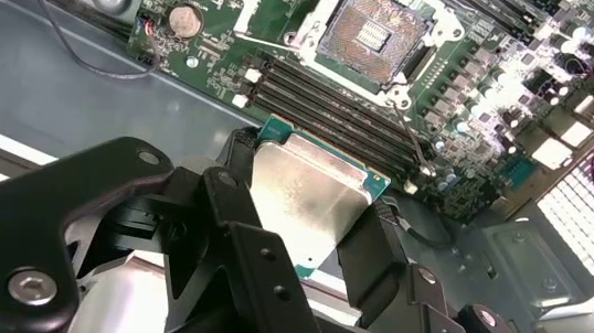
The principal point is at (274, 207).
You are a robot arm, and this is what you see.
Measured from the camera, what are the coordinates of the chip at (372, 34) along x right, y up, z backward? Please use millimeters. 65, 114, -286
